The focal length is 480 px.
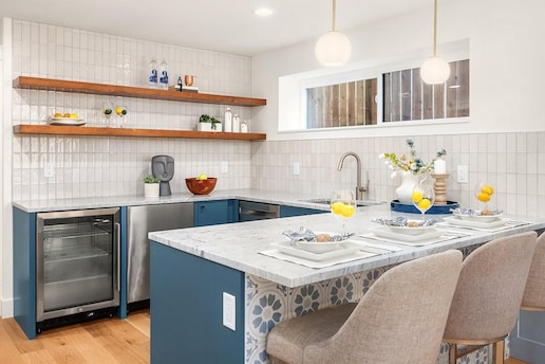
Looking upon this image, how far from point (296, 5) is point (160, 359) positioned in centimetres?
248

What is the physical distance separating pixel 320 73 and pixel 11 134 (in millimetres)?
2641

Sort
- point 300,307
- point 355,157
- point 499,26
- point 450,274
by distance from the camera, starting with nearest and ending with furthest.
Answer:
point 450,274
point 300,307
point 499,26
point 355,157

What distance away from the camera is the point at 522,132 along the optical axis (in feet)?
9.43

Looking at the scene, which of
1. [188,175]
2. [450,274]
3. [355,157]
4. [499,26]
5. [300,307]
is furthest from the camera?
[188,175]

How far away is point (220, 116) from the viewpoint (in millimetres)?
4947

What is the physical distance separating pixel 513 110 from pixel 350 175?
1.47 m

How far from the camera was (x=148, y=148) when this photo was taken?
14.7 feet

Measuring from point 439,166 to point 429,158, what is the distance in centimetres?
32

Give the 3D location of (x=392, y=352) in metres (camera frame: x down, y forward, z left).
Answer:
(0.50, 1.38, -0.35)

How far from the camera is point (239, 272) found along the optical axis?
1.62 metres

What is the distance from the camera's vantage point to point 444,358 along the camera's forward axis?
8.04 ft

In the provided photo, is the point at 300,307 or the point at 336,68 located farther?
the point at 336,68

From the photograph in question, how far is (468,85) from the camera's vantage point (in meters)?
3.38

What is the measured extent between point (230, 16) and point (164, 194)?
1.64 metres

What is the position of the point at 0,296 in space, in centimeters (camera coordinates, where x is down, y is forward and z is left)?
(90, 381, 212)

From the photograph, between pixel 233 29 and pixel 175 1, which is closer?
pixel 175 1

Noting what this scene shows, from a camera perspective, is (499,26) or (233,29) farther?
(233,29)

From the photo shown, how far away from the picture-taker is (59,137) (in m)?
4.03

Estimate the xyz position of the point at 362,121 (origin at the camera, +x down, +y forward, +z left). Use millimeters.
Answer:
(-541, 4220, -806)

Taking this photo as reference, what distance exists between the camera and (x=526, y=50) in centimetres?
285

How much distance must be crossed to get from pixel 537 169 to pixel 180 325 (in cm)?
224

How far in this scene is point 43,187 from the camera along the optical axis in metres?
3.95
